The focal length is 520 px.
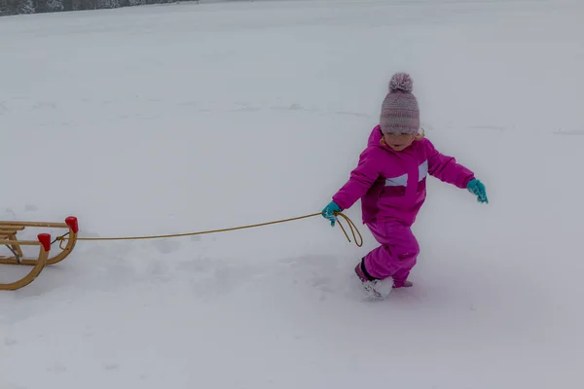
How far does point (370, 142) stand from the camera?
2.98 m

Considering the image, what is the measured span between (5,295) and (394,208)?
241cm

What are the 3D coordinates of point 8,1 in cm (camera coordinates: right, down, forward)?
(-1730, -1178, 3177)

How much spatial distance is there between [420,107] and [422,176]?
4637 mm

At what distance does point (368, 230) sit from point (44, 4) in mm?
36415

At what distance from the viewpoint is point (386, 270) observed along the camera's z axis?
3016mm

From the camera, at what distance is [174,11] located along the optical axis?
28750 mm

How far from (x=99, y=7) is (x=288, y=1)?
13.8m

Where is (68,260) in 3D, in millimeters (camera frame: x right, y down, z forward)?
(-1542, 453, 3596)

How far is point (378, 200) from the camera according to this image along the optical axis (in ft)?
9.77

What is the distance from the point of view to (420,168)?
116 inches

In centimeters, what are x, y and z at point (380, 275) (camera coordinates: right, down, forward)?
(52, 48, 308)

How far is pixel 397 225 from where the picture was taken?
2.94 m

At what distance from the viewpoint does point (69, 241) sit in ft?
11.1

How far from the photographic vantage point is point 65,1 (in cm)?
3553

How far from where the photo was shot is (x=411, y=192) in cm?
292
